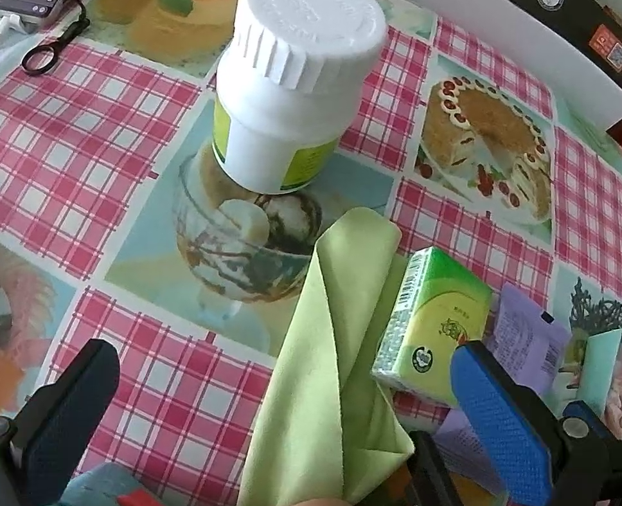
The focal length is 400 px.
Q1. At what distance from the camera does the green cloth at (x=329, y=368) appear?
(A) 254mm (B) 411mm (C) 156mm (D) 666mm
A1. C

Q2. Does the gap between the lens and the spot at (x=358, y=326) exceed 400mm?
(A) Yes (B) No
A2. B

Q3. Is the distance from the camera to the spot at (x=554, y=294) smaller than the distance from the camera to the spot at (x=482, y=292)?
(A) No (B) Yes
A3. A

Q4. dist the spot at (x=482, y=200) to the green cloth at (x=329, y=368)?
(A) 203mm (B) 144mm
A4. B

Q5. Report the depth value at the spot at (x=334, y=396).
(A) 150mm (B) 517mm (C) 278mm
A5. A

